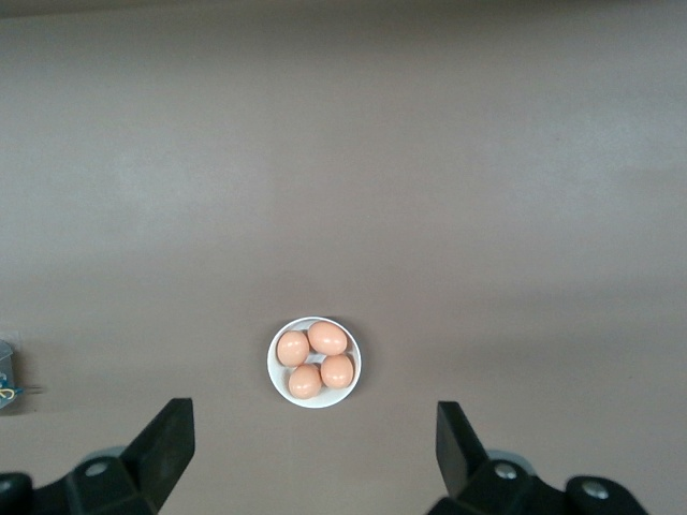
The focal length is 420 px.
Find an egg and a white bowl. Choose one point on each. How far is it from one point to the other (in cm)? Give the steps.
Egg: pixel (327, 338), depth ≈ 52.3 cm
White bowl: pixel (327, 397), depth ≈ 53.4 cm
Offset in the image plane ≈ 7.8 cm
Depth offset = 53.4 − 52.3 = 1.1 cm
Distance = √(offset in the image plane² + depth offset²) = √(7.8² + 1.1²) = 7.9 cm
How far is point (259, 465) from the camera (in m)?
0.588
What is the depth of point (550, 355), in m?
0.561
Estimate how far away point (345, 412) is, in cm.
57.7
